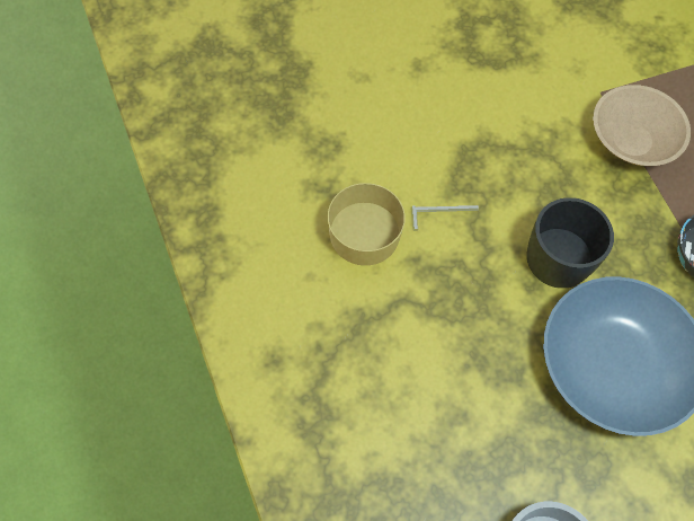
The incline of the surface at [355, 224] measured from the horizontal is 0°.
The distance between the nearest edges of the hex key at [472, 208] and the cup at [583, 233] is 57 millimetres.
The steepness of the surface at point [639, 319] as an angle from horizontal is 31°.
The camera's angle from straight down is 25°.
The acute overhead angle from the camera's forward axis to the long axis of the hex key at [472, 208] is 85°.
